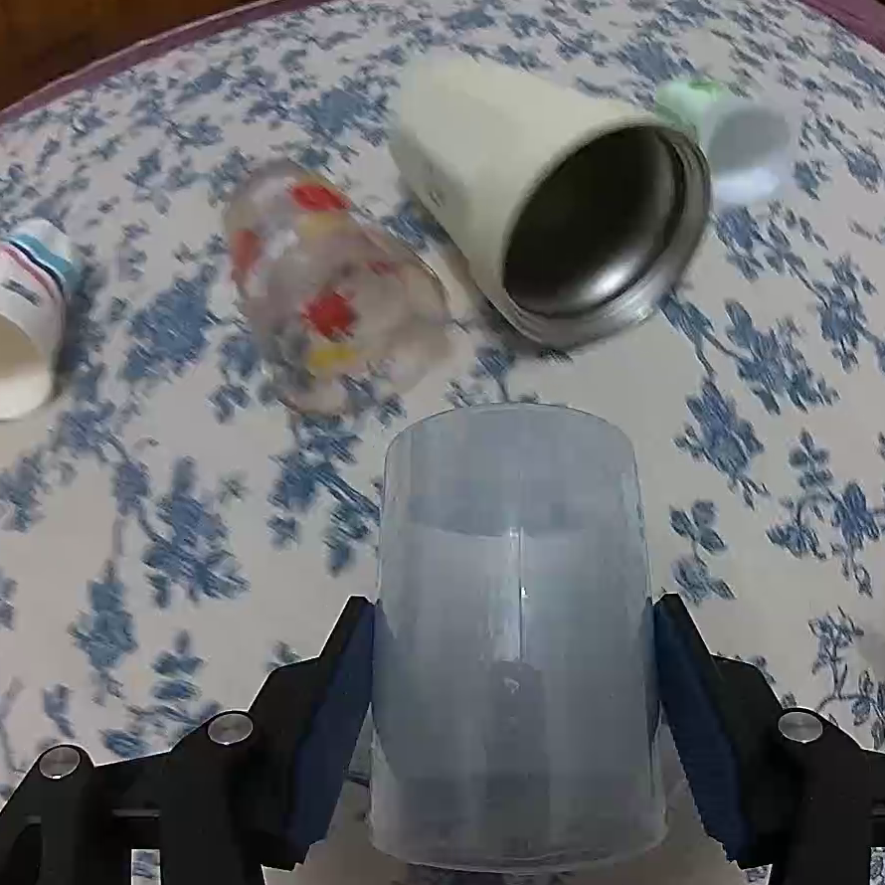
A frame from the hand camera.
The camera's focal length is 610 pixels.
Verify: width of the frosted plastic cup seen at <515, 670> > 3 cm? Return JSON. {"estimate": true}
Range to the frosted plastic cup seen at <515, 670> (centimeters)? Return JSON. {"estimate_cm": 9.2}
